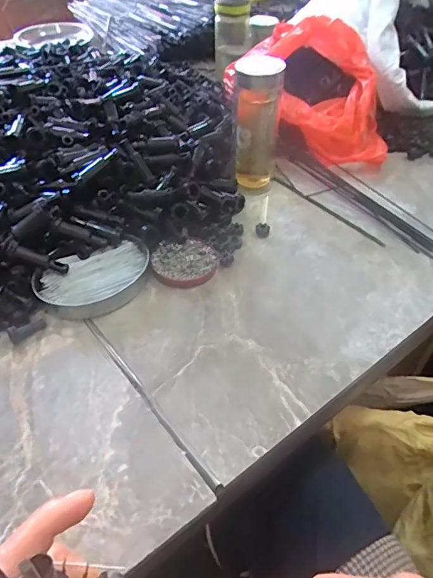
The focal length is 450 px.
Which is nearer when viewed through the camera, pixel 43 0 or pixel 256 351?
pixel 256 351

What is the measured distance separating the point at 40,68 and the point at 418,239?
2.228ft

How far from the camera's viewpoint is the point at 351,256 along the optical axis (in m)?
0.58

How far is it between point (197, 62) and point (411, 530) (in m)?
1.01

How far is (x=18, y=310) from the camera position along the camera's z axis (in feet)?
1.58

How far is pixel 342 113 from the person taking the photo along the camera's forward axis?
720 mm

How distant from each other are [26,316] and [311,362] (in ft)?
1.01

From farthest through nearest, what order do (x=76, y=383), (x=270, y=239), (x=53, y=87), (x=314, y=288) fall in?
(x=53, y=87)
(x=270, y=239)
(x=314, y=288)
(x=76, y=383)

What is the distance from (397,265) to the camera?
55.9cm

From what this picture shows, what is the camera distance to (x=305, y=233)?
23.76 inches

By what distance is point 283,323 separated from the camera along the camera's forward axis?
49.6 cm

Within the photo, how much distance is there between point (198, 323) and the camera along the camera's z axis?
1.631 feet

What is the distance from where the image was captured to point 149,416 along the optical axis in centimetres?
41.4

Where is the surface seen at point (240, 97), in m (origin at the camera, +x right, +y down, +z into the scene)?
(0.031, -0.250, 0.585)

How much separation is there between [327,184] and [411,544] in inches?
18.74

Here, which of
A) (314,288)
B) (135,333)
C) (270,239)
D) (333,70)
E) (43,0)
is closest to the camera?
(135,333)

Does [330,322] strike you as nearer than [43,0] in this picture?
Yes

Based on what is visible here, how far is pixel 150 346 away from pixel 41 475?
0.509ft

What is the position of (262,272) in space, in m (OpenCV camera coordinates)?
(0.057, -0.021, 0.552)

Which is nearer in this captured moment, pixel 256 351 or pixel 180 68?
pixel 256 351

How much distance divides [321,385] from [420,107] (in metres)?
0.58

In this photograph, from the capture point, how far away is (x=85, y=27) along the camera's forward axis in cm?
113.0

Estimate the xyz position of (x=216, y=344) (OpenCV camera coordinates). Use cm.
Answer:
(0.0, 5.9, 47.5)
